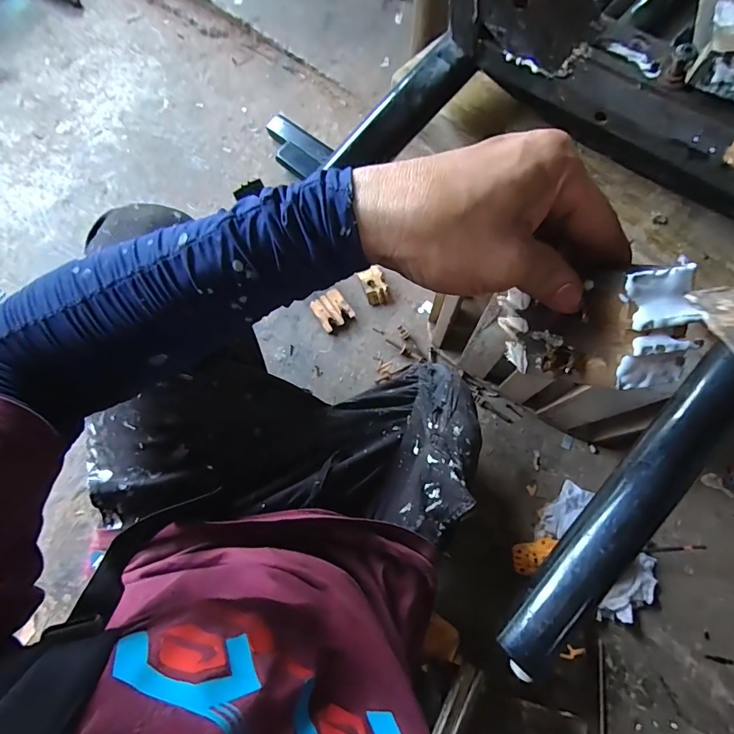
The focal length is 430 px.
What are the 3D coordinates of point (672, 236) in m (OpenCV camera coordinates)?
(0.253, -0.109, 0.356)

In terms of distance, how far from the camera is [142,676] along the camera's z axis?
19.2 centimetres

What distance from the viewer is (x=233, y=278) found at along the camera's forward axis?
0.22m

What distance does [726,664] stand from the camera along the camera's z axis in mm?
689

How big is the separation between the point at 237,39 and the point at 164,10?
0.28m

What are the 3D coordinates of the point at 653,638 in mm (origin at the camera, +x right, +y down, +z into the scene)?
(473, 448, 707)

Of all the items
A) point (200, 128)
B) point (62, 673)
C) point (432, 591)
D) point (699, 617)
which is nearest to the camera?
point (62, 673)

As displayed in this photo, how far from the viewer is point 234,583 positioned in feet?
1.14

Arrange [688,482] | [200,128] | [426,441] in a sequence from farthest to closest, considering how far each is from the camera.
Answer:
1. [200,128]
2. [426,441]
3. [688,482]

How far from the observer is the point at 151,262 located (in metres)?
0.22

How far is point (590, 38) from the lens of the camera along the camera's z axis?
32.9cm

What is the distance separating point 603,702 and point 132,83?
5.553ft

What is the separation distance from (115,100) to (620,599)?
5.184 ft

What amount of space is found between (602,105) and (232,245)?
29.8cm

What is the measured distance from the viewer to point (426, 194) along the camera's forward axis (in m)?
0.18

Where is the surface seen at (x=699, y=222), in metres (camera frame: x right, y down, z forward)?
(0.277, -0.121, 0.357)

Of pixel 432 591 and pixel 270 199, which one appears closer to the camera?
pixel 270 199

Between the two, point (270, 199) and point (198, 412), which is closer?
point (270, 199)

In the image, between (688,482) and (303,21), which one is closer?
(688,482)

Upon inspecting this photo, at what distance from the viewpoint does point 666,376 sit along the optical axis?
0.24 m

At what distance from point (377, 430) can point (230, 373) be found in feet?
0.66

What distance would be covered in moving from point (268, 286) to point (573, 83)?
0.29 metres

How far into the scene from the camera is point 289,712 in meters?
0.23
